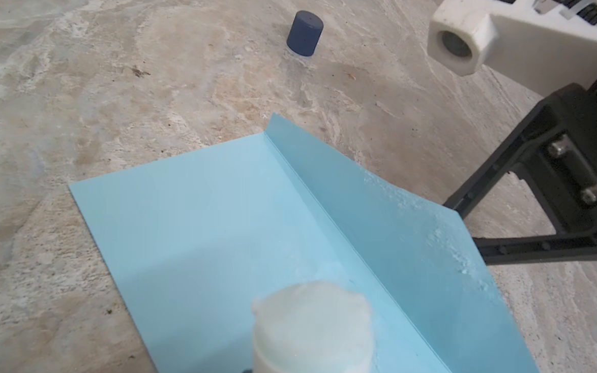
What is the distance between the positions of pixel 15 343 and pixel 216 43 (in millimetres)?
213

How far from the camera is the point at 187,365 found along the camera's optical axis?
0.413 ft

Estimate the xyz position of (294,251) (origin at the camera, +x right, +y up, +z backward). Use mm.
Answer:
(-3, -31, -173)

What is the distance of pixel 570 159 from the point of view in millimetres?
141

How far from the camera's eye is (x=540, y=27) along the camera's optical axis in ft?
0.51

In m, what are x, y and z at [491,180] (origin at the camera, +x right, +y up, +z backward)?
(0.087, 0.002, -0.155)

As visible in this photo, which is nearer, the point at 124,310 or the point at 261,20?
the point at 124,310

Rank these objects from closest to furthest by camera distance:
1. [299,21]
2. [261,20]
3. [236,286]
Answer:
[236,286] < [299,21] < [261,20]

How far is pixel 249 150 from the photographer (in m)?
0.20

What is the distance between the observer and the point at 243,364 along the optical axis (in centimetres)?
13.3

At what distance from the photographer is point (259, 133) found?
0.22 meters

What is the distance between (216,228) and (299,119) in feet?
0.35

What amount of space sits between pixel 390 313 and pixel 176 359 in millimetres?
102

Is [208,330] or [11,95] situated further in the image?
[11,95]

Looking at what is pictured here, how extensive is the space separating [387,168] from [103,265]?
18.4 cm

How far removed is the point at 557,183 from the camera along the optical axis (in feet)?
0.48

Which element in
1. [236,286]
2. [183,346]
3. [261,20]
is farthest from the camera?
[261,20]

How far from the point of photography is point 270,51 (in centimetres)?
28.2

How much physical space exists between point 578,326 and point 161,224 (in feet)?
0.86

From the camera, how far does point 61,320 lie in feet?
0.40

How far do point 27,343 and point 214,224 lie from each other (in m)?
0.08

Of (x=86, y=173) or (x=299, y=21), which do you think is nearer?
(x=86, y=173)

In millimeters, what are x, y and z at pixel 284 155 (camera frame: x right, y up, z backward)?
(-9, 17, -211)
